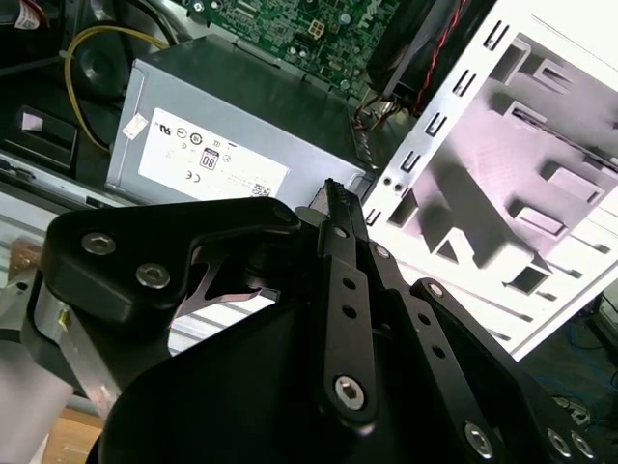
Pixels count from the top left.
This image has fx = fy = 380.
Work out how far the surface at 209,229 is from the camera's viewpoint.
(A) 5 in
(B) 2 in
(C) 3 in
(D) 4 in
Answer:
(D)
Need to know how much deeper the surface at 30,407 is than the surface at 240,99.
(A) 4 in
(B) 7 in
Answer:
(B)
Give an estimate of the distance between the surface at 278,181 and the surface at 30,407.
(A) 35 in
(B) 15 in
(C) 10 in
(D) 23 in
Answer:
(B)
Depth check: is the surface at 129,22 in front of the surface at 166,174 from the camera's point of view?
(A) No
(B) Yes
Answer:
(A)
